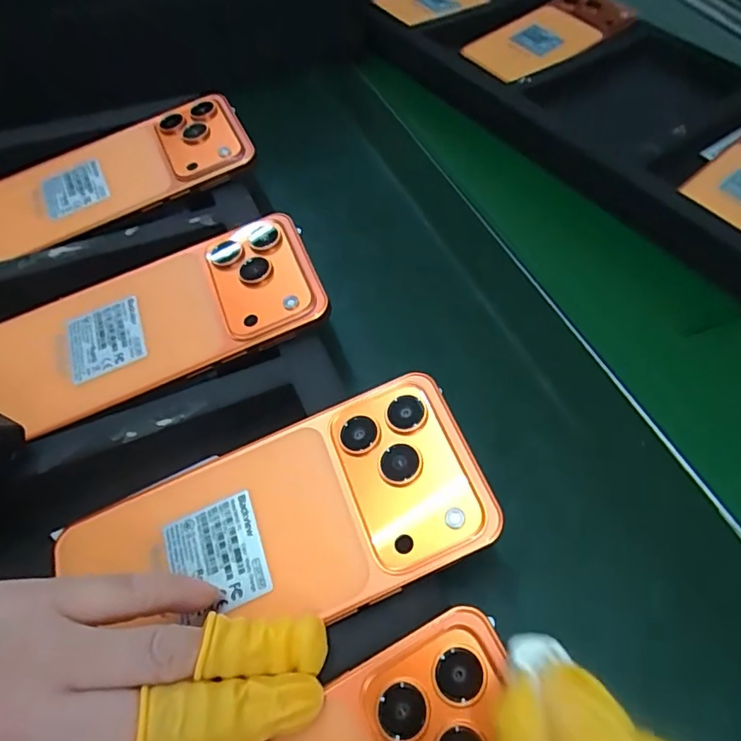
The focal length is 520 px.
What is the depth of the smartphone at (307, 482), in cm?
19.6
